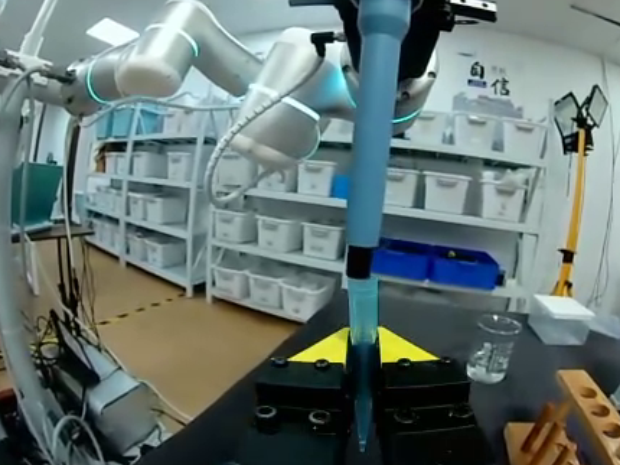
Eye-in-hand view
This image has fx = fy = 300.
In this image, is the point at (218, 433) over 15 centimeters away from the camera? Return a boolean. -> True
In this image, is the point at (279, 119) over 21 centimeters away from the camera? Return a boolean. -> True
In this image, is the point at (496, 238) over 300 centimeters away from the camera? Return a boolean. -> False
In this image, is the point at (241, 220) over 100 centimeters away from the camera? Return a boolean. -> True
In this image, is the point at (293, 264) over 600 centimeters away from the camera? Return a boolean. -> False
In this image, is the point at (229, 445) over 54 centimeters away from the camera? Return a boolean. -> False
